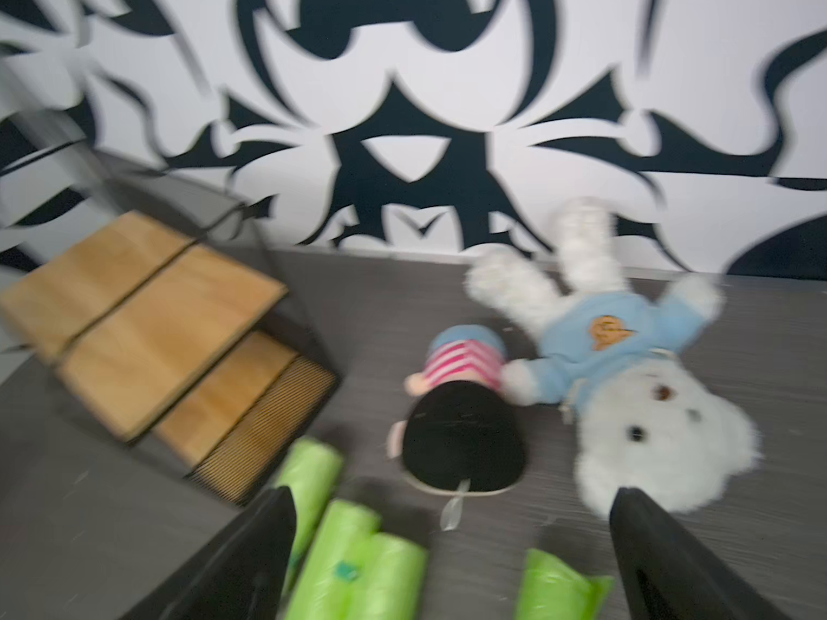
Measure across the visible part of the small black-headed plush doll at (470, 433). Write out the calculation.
Real size ≈ 13.5 cm
Edges: (424, 370), (510, 486)
Size in pixels = √((510 − 424)² + (486 − 370)²) = 144 px
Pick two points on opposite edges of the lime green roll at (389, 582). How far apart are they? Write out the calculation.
Real size ≈ 5.0 cm
Edges: (361, 575), (420, 590)
Size in pixels = √((420 − 361)² + (590 − 575)²) = 61 px
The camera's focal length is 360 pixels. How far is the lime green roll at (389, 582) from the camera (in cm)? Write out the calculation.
Distance = focal length × real size ÷ size in pixels = 360 × 5.0 ÷ 61 = 29.5 cm
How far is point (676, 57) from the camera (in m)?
0.351
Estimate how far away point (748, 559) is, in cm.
30.4
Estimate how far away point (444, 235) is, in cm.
57.9
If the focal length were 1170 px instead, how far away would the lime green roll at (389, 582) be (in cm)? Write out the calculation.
Distance = focal length × real size ÷ size in pixels = 1170 × 5.0 ÷ 61 = 95.9 cm
